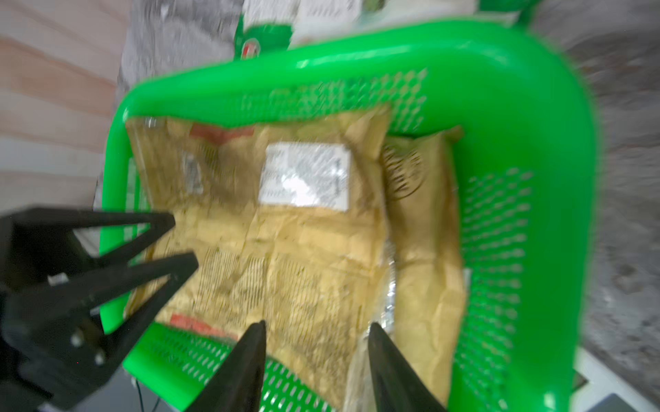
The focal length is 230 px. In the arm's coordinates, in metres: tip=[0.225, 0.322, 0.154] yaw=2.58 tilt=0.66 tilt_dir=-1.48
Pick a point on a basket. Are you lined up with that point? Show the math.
Basket: pixel (473, 75)
Going straight down, the gripper lands at: (368, 279)
Gap right in the picture: about 0.064 m
Gap up in the picture: about 0.114 m
Picture right, in the arm's axes = (cos(yaw), sin(yaw)) = (cos(2.58), sin(2.58)) = (-0.846, 0.533)
Picture up, in the arm's axes = (-sin(yaw), cos(yaw)) = (-0.533, -0.846)
Move = gap right * picture right + gap up * picture up = 0.064 * (-0.846, 0.533) + 0.114 * (-0.533, -0.846) = (-0.115, -0.062) m
Target = tip + move = (0.225, 0.322) + (-0.115, -0.062) = (0.110, 0.260) m
Length of the move = sqrt((-0.115)^2 + (-0.062)^2) = 0.131 m
Lined up (within 0.02 m)? 0.131 >= 0.02, so no
